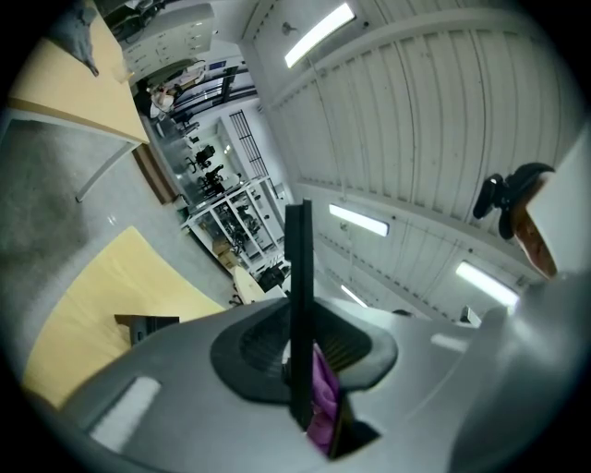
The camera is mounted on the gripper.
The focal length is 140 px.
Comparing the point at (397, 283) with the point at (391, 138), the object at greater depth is the point at (397, 283).
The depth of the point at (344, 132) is 1.73 meters.
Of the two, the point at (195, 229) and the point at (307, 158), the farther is the point at (307, 158).
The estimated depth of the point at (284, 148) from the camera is 3.01 meters.
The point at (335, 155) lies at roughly 2.16 meters from the camera.
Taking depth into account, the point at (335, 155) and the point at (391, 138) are 1.03 meters apart.
